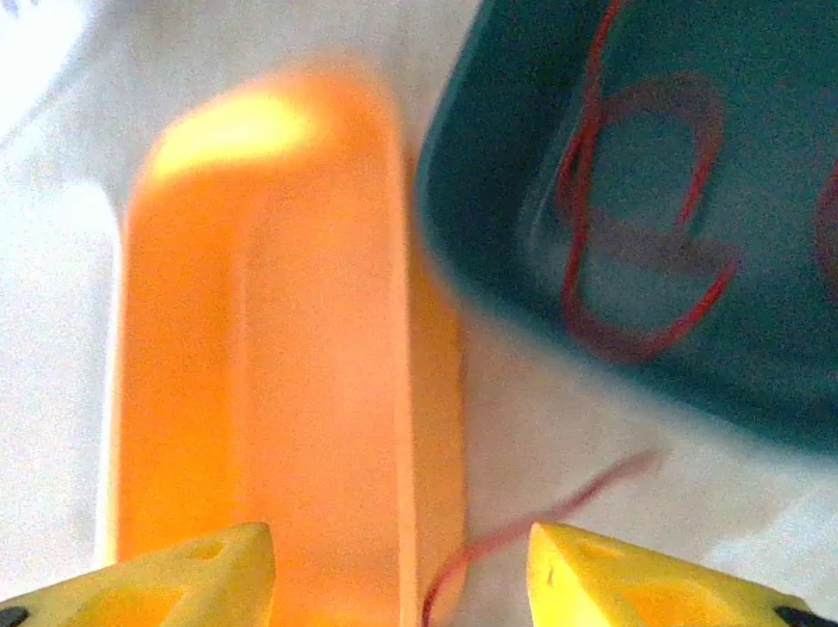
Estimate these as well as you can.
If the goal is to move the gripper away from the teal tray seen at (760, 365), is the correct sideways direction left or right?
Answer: left
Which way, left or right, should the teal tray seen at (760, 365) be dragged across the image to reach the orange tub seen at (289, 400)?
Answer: left
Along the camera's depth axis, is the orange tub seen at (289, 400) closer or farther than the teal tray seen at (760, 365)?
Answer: farther
